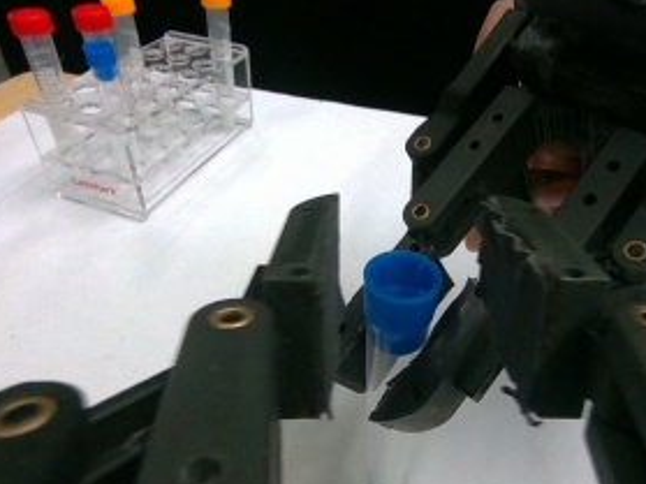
[INFO] width of the blue cap at 404,279 in scene: 0.6 inches.
[INFO] the blue cap at 404,279 depth: 4.6 inches.
[INFO] the blue cap at 404,279 length estimate: 0.9 inches.
